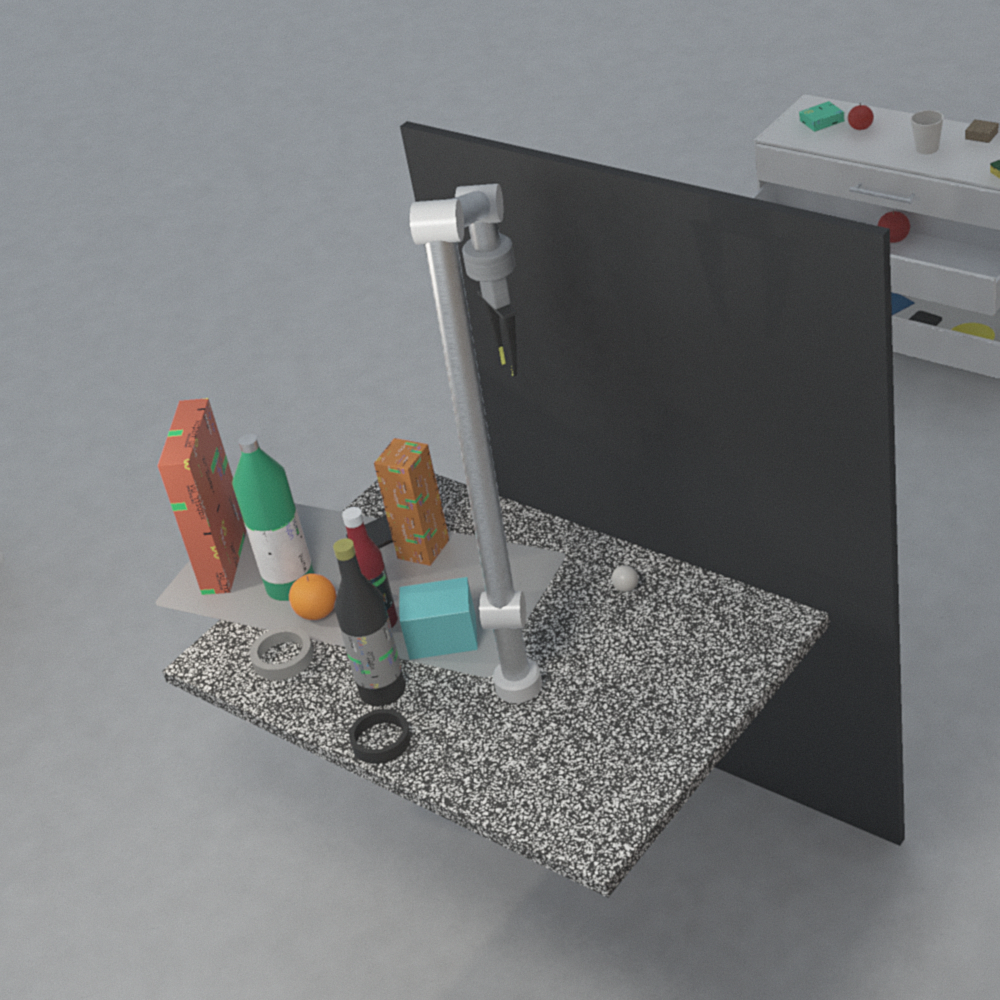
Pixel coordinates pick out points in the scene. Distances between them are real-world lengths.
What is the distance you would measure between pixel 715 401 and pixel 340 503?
1672mm

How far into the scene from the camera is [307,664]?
116.96 inches

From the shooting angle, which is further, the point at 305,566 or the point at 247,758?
the point at 247,758

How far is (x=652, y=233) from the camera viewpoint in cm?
290.4

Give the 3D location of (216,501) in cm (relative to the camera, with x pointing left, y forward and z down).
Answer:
(47.9, 310.7, 0.3)

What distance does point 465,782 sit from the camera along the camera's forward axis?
2723 millimetres

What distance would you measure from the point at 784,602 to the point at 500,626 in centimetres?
48.3

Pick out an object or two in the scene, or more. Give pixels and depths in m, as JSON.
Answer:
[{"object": "bottle", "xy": [366, 632], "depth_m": 2.779}]

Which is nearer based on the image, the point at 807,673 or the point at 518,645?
the point at 518,645

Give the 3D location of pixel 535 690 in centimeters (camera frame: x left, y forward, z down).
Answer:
(-5.5, 283.0, 29.3)

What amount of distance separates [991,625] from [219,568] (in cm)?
168.6

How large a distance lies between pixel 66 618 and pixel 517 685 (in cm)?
185.5

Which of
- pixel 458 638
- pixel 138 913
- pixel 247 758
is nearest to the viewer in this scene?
pixel 458 638

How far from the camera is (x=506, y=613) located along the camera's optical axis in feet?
8.957

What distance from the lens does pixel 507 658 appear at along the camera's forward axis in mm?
2794

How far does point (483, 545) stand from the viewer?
105.31 inches

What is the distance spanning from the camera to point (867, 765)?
3364mm

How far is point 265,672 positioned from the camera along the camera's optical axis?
295.4cm
